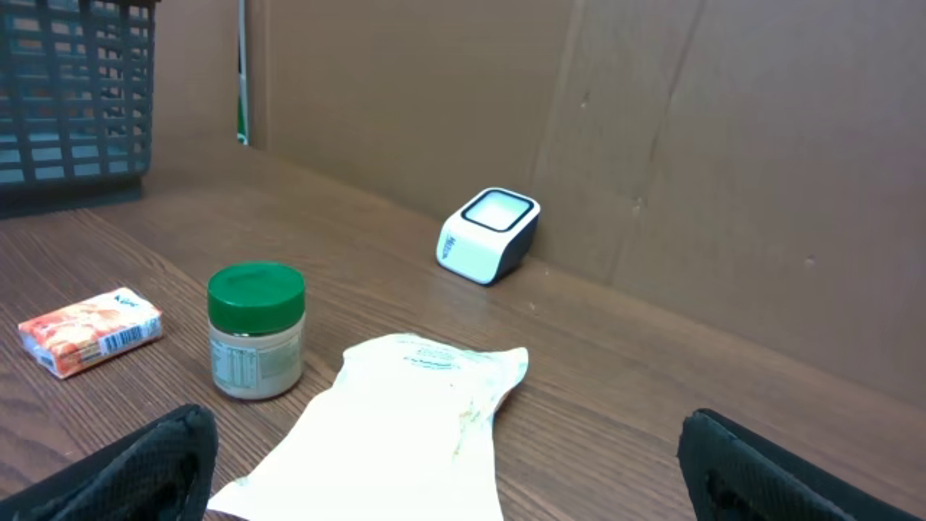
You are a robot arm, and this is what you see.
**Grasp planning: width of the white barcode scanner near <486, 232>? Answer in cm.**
10.9 centimetres.

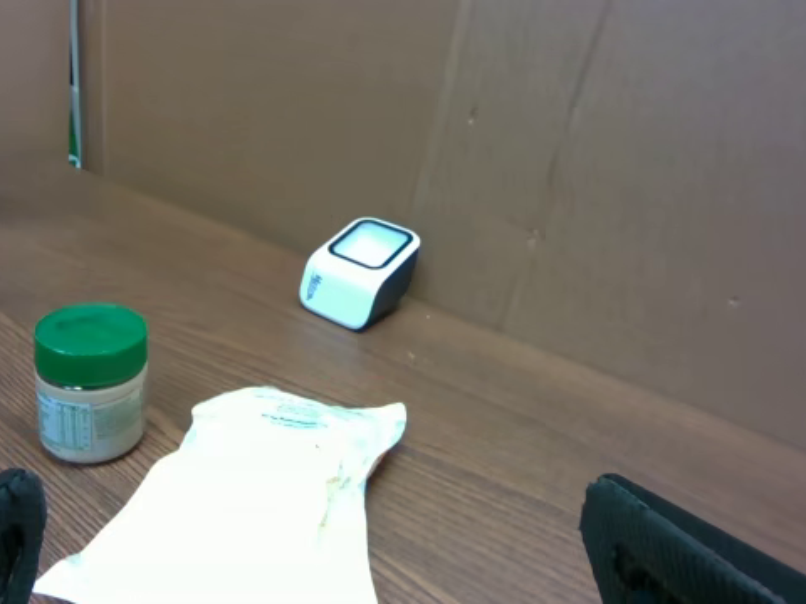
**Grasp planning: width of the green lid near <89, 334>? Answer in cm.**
6.1 centimetres.

